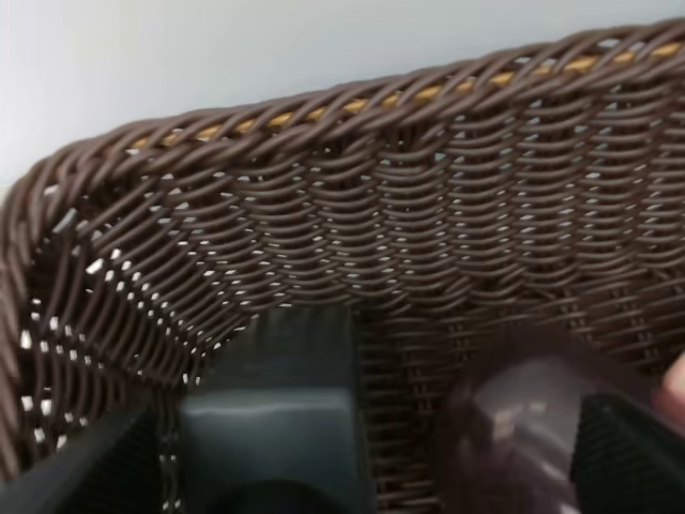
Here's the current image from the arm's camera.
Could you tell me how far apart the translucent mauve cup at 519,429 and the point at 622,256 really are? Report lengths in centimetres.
Approximately 8.7 cm
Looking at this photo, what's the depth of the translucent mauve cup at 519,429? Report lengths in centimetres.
Approximately 16.9 cm
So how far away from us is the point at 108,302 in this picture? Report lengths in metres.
Approximately 0.193 m
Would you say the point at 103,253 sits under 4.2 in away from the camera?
Nope
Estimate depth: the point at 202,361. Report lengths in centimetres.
Approximately 23.1 cm
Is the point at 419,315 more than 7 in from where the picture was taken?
Yep
